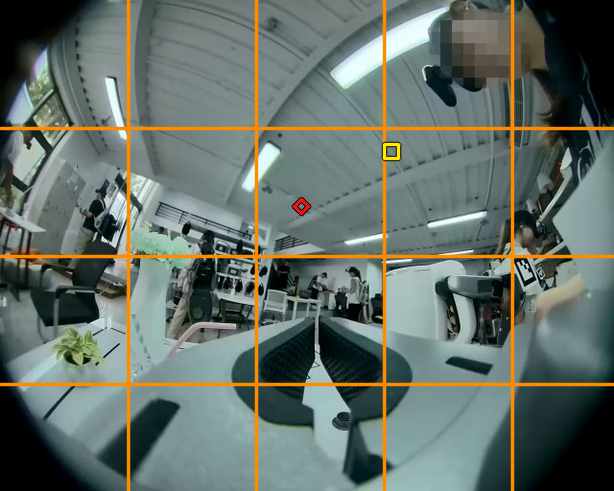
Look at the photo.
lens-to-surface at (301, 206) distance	3.3m
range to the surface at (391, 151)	1.6m
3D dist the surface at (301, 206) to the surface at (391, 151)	2.2m
